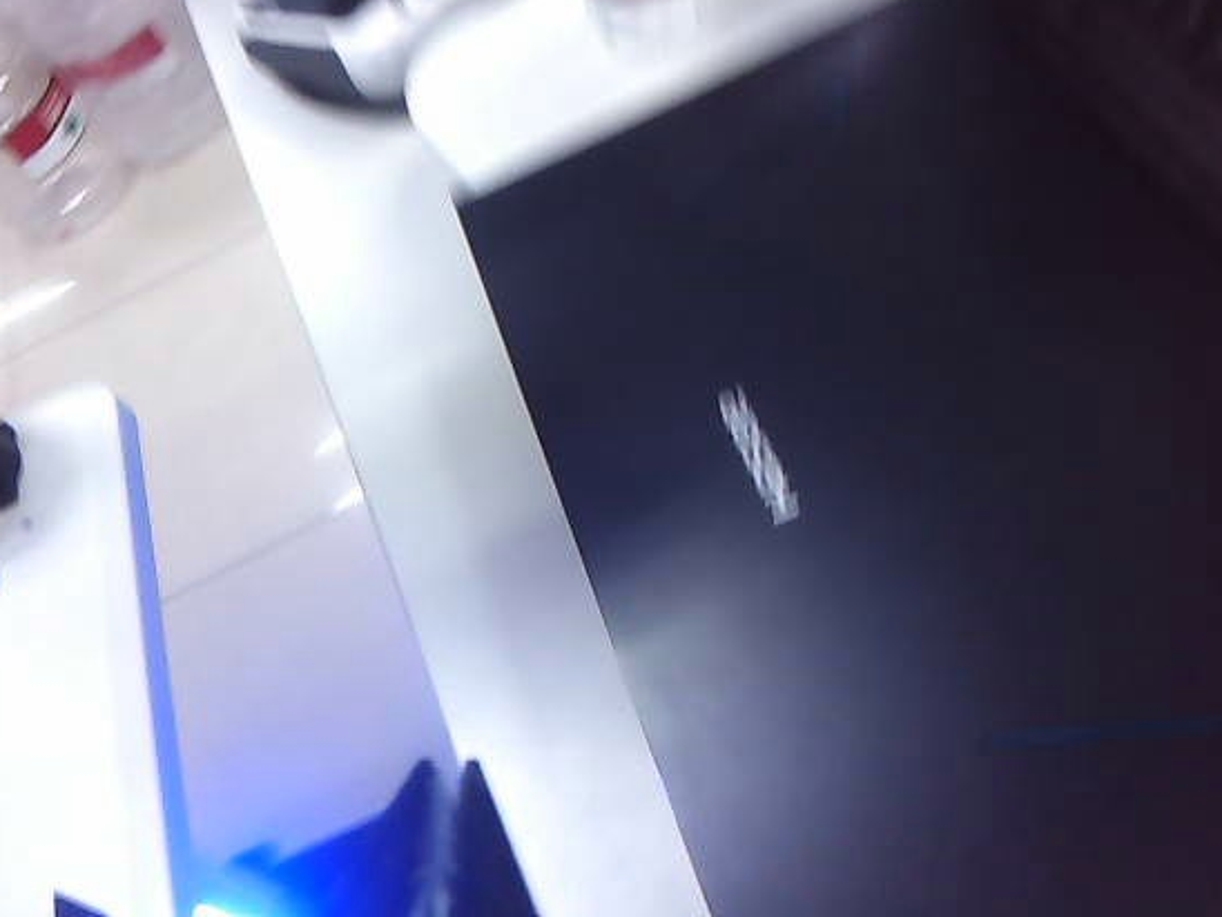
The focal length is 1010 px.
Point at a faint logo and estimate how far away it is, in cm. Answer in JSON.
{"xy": [757, 454], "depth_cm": 35.6}
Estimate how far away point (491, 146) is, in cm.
50.5
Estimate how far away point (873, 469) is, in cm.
34.1
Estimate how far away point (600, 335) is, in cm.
40.1
